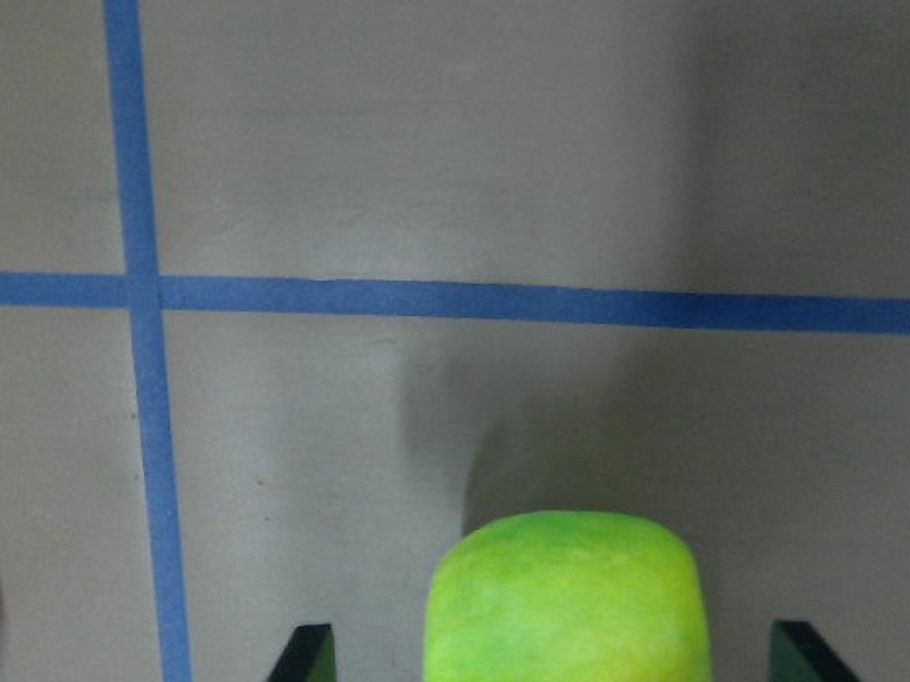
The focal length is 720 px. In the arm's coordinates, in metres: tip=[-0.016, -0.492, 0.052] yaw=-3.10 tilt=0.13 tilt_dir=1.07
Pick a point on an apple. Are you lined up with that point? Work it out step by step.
Apple: at (566, 631)
Spot straight below the gripper: (555, 632)
Offset right in the image ≈ 0.002 m
Offset up in the image ≈ 0.002 m
Image right, in the arm's axes = (cos(yaw), sin(yaw)) = (cos(-3.10), sin(-3.10)) = (-0.999, -0.042)
Image up, in the arm's axes = (-sin(yaw), cos(yaw)) = (0.042, -0.999)
Move = offset right × image right + offset up × image up = 0.002 × (-0.999, -0.042) + 0.002 × (0.042, -0.999) = (-0.002, -0.002) m
Target = tip + move = (-0.016, -0.492) + (-0.002, -0.002) = (-0.018, -0.494) m
Distance to move = √((-0.002)² + (-0.002)²) = 0.003 m
Lined up (within 0.02 m)? 0.003 < 0.02, so yes
